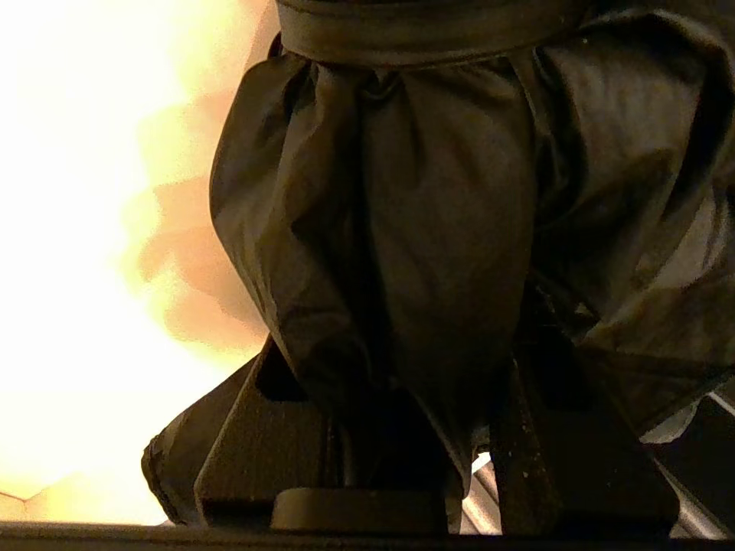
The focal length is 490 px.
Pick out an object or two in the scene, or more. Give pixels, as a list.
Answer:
- black fabric [406, 192]

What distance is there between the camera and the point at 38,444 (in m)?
0.327

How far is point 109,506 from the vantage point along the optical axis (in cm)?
35.4

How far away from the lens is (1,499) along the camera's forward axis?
13.07 inches

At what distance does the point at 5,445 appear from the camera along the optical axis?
314 mm

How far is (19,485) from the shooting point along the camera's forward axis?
13.77 inches
